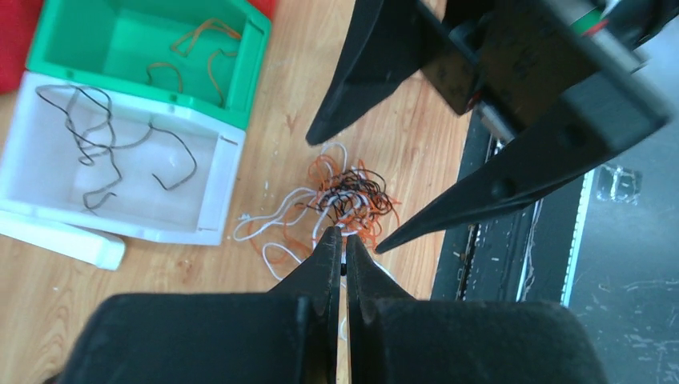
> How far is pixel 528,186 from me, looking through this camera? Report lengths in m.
It's 0.119 meters away.
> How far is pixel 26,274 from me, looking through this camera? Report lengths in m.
It's 0.356 meters away.
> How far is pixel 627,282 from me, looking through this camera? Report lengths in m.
It's 0.416 meters away.
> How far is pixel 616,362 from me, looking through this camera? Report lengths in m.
It's 0.410 meters away.
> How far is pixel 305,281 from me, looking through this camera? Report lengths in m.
It's 0.089 meters away.
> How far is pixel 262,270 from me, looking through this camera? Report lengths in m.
It's 0.379 meters away.
